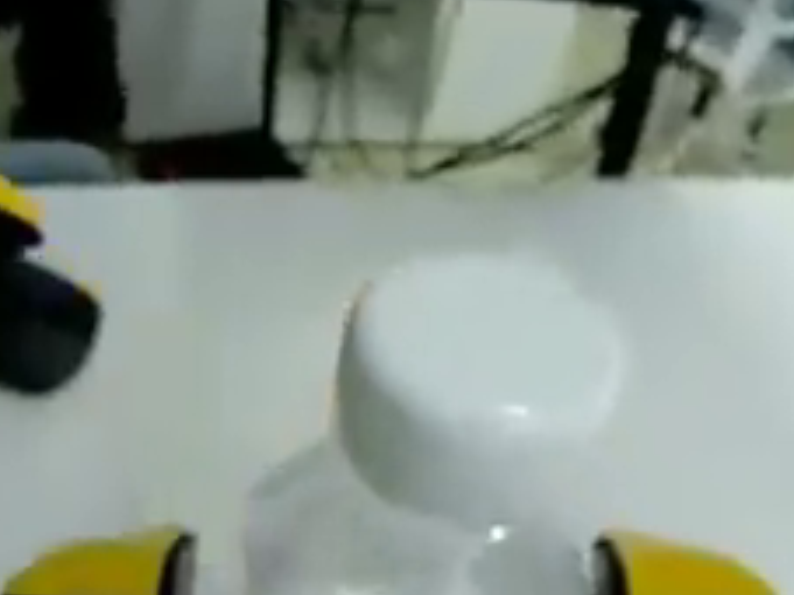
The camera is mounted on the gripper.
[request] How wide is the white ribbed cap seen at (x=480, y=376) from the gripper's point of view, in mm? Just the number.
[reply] 28
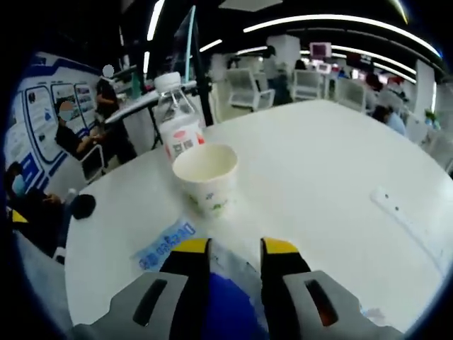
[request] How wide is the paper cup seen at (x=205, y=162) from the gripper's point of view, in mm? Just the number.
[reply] 61
